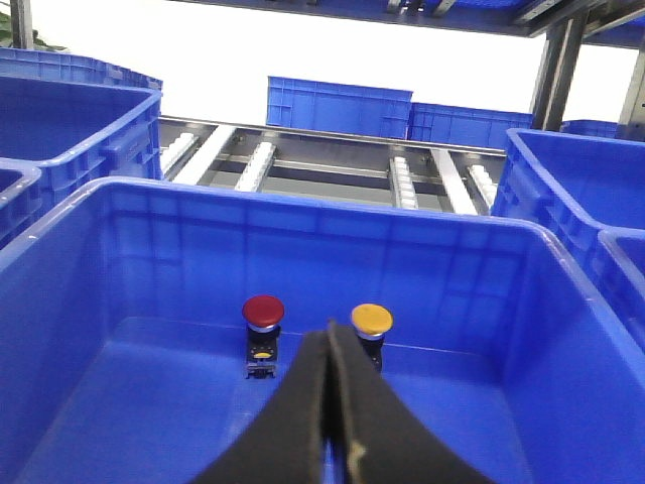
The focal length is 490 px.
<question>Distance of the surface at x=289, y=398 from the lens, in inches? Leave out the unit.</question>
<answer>3.3</answer>
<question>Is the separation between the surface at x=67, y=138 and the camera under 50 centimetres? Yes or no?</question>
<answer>No.</answer>
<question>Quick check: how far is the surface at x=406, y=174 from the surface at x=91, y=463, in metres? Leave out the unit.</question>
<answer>0.737</answer>
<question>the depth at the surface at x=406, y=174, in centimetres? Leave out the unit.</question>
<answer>96.6</answer>
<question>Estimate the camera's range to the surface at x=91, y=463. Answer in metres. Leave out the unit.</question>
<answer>0.373</answer>
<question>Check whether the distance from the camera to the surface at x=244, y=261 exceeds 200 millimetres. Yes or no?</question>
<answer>Yes.</answer>
